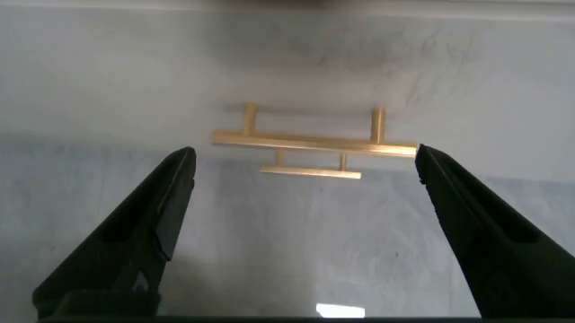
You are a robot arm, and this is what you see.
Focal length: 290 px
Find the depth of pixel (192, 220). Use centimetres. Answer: 65.9cm
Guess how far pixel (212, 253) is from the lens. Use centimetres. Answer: 64.4cm
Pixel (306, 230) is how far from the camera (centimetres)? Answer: 63.6cm
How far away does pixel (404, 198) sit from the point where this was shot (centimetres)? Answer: 62.4cm
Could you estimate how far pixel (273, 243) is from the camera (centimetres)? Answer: 64.0cm
